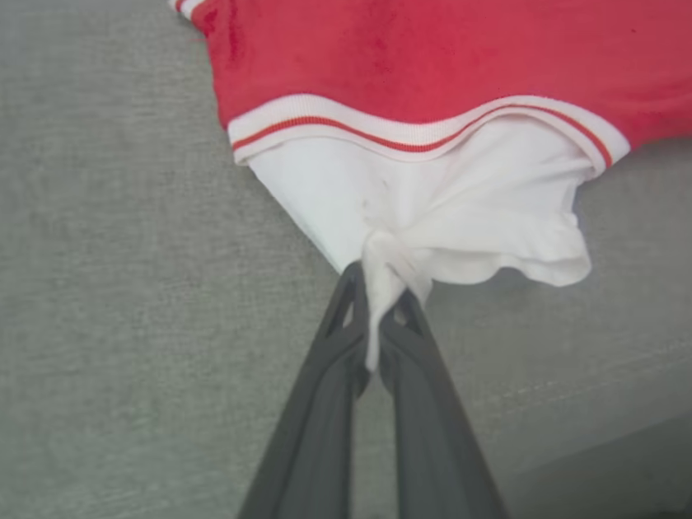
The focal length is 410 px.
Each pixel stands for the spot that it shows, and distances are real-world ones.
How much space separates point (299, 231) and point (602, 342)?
135 millimetres

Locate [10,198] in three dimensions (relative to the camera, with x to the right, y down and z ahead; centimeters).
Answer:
(-12.7, -2.3, 16.3)

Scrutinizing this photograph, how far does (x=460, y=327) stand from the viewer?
159mm

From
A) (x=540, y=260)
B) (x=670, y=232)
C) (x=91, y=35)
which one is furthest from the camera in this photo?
(x=91, y=35)

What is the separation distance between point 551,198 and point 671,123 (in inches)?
3.10

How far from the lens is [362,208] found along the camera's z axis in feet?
0.48

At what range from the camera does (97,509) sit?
144mm

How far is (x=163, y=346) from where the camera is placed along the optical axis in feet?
0.48

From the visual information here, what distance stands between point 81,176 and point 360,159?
0.355ft

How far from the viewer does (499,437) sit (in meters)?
0.16

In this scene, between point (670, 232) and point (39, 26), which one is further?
point (39, 26)

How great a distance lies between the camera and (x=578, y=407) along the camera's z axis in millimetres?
161

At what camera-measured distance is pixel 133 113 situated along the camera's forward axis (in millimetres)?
175

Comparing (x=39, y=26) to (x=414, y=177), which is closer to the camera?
(x=414, y=177)

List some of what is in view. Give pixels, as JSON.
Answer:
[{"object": "white sleeve", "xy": [445, 215]}]

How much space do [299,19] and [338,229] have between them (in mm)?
93

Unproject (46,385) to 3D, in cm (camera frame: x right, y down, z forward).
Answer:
(-9.9, 4.2, 14.4)

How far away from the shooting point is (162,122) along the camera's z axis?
0.17 metres
